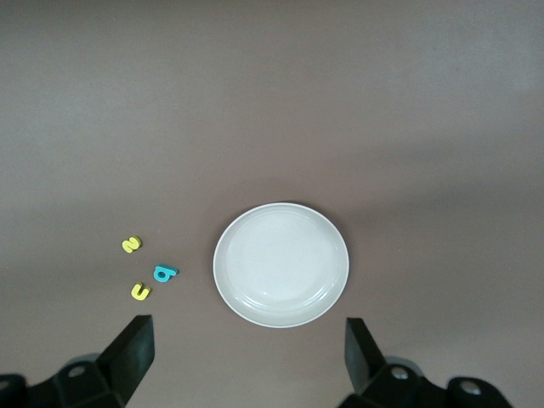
- I'd like to know which is nearer the camera: point <93, 63> or point <439, 280>. Reply in plain English.
- Point <93, 63>, it seems.
- Give the depth of point <423, 16> relative to the camera. (in cm) Reply in plain English.
- Around 42.2cm.
- How far is point <255, 301> from me, looking through this camera? (in cm) Reply in plain English.
- Looks like 51.2cm.
- camera to point <409, 144> distance pls
(in cm) Reply in plain English.
- It's 46.2cm away.
- What's the z-distance of point <172, 198> from the camera? (in cm) Reply in plain English.
- 47.6cm.
- Estimate how far point <172, 198> lies from point <409, 144> in the physical scene. (in cm) Reply in plain English.
- Around 34.7cm, point to point.
- Estimate how far point <93, 63> lies from point <439, 280> in the physical scene. (in cm) Reply in plain English.
- I get 59.1cm.
